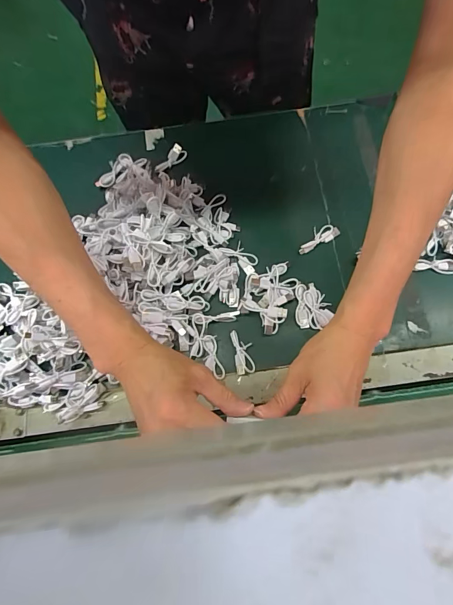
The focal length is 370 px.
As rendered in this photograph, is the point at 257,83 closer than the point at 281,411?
No

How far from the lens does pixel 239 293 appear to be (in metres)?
0.50

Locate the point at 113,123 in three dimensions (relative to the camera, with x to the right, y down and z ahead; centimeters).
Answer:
(-45.9, -73.0, 151.9)

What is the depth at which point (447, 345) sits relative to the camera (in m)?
0.46

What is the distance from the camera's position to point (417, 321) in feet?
1.54

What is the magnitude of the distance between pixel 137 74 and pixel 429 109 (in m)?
0.47

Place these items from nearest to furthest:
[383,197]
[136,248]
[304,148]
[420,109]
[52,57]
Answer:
1. [420,109]
2. [383,197]
3. [136,248]
4. [304,148]
5. [52,57]

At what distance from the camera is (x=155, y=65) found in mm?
580

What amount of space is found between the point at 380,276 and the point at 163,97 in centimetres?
50.5

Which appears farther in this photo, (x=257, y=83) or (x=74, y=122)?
(x=74, y=122)

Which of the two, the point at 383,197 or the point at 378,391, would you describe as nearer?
the point at 383,197

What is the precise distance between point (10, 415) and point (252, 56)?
611mm

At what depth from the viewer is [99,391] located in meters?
0.48

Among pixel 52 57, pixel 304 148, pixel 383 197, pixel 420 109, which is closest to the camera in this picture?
pixel 420 109

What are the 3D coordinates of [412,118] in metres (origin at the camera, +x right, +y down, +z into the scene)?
(0.161, -0.159, 0.306)

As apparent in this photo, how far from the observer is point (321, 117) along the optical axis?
1.878 feet

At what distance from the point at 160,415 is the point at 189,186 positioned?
13.67 inches

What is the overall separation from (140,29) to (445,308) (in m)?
0.58

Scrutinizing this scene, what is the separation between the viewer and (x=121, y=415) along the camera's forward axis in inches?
19.07

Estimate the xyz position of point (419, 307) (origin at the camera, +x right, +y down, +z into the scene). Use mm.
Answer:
(258, 7, 472)

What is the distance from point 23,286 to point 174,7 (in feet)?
1.44

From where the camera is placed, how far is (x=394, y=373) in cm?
45.9

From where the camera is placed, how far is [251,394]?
1.540ft
